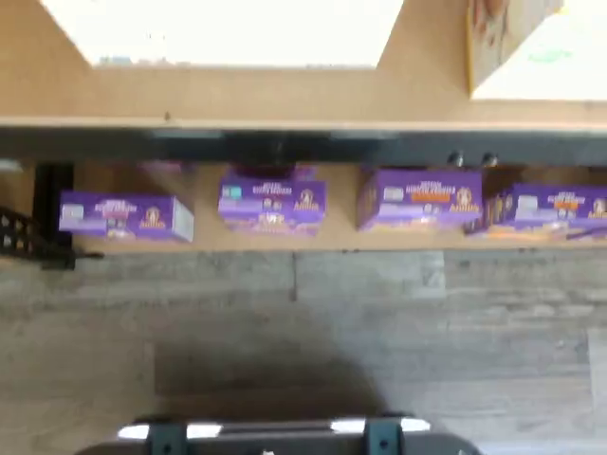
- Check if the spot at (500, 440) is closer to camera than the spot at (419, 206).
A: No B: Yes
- A
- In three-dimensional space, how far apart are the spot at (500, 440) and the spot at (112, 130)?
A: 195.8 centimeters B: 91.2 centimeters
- B
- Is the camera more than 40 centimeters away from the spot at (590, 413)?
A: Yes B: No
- A
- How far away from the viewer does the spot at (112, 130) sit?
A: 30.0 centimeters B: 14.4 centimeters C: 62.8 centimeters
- A
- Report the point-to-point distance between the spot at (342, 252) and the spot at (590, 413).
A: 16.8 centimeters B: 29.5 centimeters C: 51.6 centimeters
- C
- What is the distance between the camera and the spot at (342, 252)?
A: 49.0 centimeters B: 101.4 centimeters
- B
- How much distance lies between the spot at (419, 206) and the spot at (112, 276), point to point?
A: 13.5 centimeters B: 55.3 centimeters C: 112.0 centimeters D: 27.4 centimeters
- B
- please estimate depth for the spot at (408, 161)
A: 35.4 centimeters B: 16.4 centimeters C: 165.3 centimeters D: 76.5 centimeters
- A
